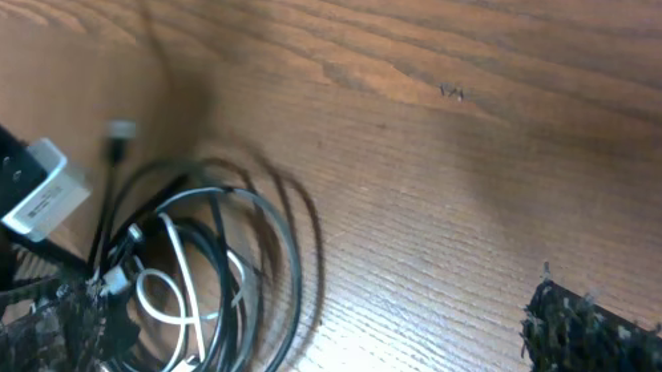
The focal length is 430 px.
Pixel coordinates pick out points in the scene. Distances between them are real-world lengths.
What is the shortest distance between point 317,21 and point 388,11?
0.150ft

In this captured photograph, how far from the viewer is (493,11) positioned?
22.6cm

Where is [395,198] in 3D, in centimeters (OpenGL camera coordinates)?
(3.4, -0.6, -23.3)

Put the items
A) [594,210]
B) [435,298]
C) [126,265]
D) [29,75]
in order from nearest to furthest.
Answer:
[594,210]
[435,298]
[126,265]
[29,75]

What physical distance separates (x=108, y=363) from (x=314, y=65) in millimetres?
226

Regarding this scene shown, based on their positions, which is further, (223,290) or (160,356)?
(160,356)

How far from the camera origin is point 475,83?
0.225 meters

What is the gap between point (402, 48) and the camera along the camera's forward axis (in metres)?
0.243

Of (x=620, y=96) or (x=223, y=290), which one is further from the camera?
(x=223, y=290)

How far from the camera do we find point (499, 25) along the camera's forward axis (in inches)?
8.82

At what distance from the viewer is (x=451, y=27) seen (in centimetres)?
23.3

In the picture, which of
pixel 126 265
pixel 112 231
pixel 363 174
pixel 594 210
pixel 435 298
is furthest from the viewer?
pixel 112 231

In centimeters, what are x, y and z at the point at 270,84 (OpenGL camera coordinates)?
(-3.9, 6.6, -27.4)

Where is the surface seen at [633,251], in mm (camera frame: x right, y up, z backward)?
(127, -27, -190)

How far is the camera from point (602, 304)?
0.192 metres

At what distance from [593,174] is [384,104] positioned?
4.14 inches

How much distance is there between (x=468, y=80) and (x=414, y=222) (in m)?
0.079

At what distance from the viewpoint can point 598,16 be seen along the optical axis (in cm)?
20.7

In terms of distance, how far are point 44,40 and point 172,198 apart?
0.774ft

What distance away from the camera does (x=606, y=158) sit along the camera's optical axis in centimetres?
19.8

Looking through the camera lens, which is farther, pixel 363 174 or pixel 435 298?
pixel 363 174

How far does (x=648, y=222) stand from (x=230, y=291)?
209 mm

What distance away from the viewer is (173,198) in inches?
11.39
